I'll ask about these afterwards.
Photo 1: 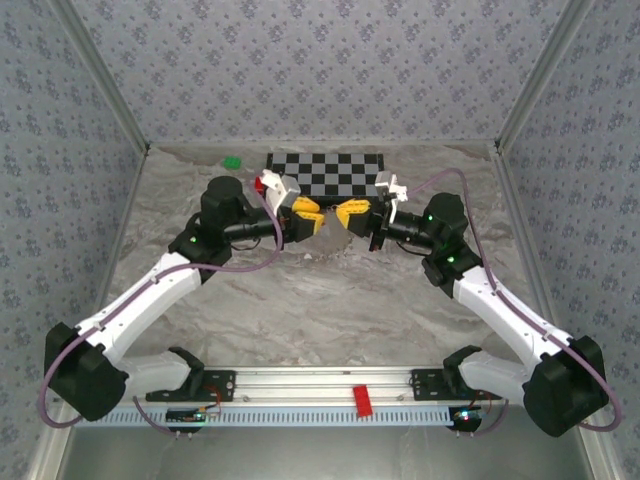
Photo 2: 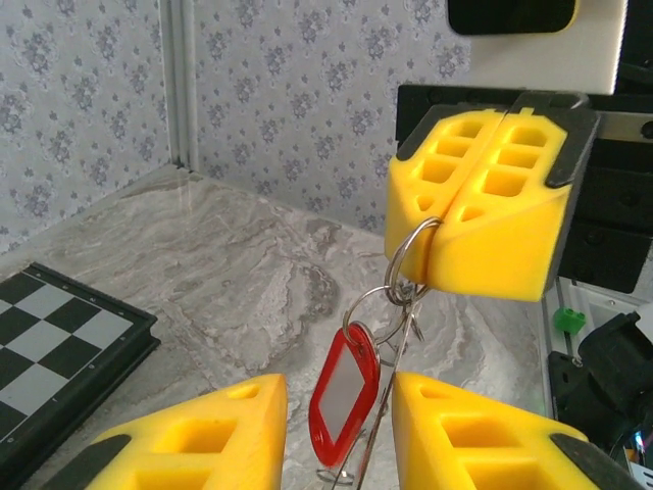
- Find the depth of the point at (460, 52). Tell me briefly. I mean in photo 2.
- That's 0.599 m.
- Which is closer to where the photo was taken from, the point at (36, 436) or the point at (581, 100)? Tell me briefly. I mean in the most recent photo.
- The point at (581, 100) sits closer.
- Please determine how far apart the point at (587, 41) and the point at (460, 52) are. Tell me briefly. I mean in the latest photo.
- The distance is about 0.526 m.
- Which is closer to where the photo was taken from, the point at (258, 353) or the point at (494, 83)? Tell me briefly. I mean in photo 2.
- It's the point at (494, 83).
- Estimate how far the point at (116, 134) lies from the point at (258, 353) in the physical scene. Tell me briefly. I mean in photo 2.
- It comes to 0.479 m.
